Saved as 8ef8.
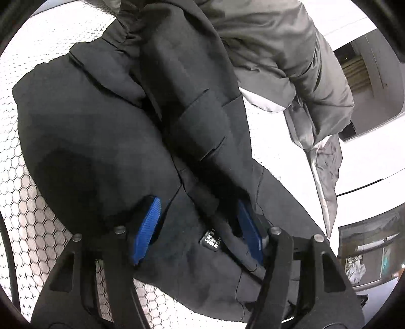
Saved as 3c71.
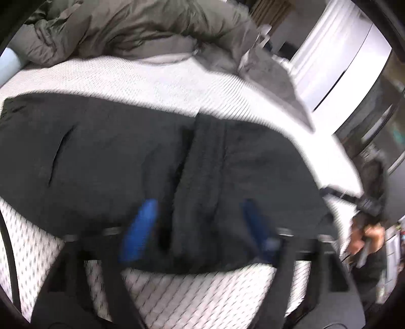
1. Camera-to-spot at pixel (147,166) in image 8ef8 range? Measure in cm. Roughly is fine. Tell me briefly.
Estimated at 13 cm.
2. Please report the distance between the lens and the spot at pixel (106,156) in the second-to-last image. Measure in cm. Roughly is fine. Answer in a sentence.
I'd say 11 cm.
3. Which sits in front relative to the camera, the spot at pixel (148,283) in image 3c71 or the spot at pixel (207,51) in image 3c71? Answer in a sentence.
The spot at pixel (148,283) in image 3c71 sits closer.
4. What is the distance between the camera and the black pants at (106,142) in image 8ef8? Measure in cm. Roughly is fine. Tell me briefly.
11 cm or so.
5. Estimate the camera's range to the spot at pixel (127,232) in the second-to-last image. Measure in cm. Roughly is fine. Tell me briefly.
7 cm or so.
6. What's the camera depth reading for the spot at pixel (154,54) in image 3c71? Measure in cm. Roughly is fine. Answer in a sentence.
The depth is 42 cm.
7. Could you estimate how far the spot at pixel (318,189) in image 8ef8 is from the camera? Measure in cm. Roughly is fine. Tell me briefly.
Estimated at 52 cm.
